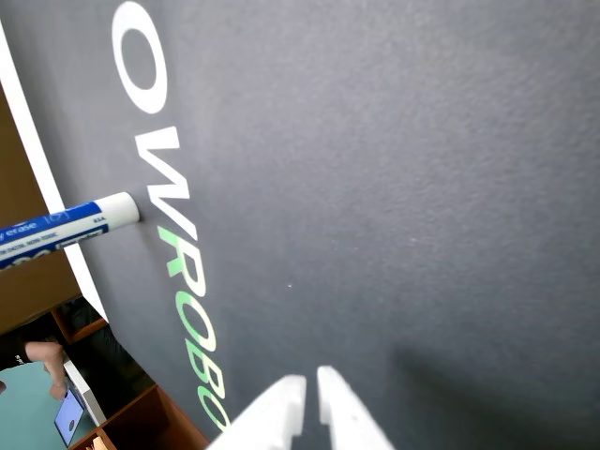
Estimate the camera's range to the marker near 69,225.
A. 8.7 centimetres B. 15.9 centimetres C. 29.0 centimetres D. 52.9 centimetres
B
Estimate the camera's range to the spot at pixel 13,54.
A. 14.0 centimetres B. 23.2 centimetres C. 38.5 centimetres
B
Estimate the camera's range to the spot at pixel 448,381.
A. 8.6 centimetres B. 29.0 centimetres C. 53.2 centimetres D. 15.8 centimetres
A
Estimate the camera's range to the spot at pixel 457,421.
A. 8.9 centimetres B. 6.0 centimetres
A
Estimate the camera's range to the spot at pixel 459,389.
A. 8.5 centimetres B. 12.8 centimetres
A
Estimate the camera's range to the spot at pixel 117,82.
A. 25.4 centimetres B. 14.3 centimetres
B
